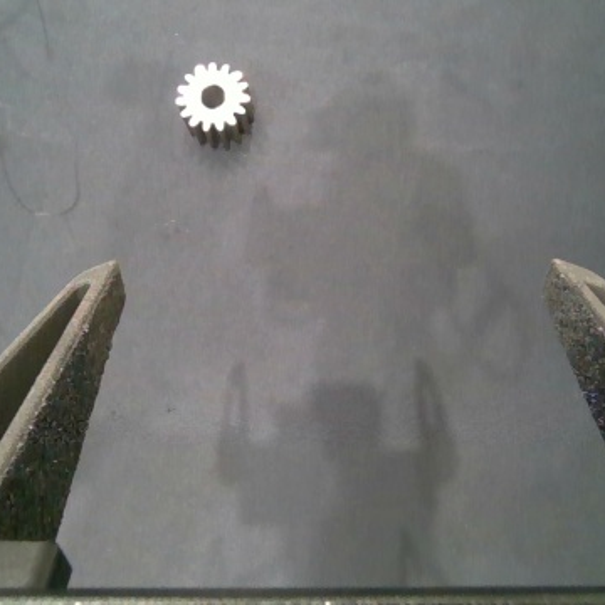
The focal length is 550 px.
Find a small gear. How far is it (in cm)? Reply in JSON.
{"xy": [214, 99], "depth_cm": 32.1}
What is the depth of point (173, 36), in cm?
34.6
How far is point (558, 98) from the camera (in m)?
0.33
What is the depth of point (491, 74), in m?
0.33
